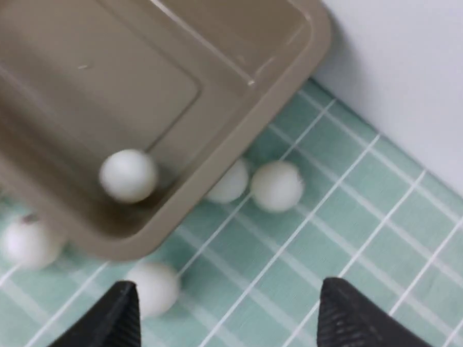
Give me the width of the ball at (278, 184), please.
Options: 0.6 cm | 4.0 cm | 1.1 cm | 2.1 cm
4.0 cm
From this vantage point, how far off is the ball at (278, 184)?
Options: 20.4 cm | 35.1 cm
35.1 cm
